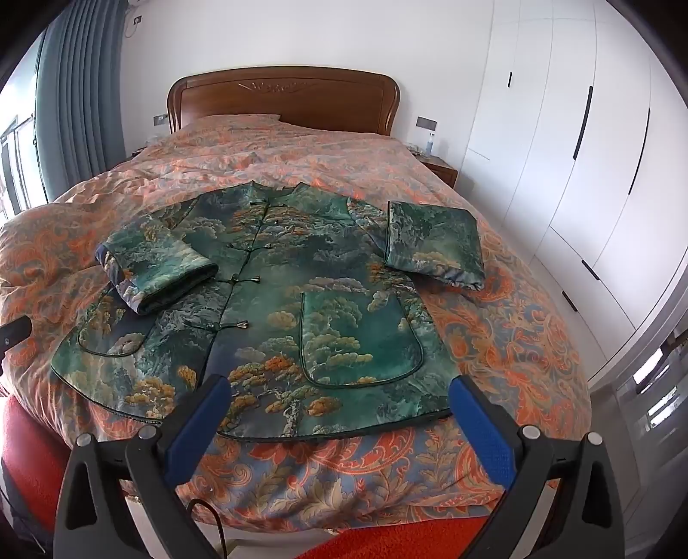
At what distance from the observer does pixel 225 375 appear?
251 mm

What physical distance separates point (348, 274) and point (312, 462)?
274 mm

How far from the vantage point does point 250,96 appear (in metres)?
1.416

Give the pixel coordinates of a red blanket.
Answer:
[30,452]

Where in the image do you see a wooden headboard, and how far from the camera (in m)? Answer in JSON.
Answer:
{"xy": [284, 99], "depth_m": 1.480}

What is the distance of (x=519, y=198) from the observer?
1375 mm

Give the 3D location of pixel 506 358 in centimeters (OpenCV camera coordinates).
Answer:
(26.7, 9.6, 34.2)

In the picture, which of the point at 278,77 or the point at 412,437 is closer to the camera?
the point at 412,437

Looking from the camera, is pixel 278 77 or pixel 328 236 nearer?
pixel 328 236

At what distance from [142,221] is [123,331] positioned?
0.305 m

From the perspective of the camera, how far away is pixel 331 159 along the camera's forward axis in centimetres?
101.2

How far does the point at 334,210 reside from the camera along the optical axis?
58.8 centimetres

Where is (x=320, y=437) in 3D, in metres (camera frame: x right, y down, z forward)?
(-0.016, 0.132, 0.220)

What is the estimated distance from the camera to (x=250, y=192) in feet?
1.964

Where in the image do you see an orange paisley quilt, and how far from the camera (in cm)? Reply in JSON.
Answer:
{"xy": [516, 344], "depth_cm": 35.9}

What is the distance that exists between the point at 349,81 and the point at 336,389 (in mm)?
2081

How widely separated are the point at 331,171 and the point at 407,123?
1.462 metres

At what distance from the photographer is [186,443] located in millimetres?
65

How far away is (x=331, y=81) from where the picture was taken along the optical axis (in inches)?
56.56

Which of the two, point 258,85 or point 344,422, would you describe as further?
point 258,85
